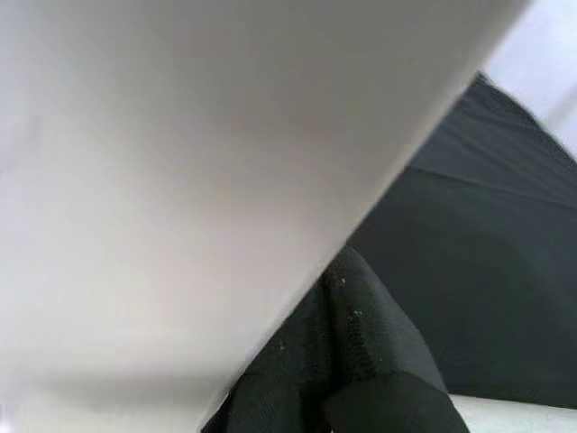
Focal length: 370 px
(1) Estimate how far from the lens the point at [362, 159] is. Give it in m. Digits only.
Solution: 0.062
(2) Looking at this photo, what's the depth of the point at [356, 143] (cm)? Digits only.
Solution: 6.1
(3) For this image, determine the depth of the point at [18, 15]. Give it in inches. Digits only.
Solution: 2.3
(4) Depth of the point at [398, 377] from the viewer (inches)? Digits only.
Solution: 2.5
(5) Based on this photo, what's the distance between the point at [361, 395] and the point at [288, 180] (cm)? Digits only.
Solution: 3.8
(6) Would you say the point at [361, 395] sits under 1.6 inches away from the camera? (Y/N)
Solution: N
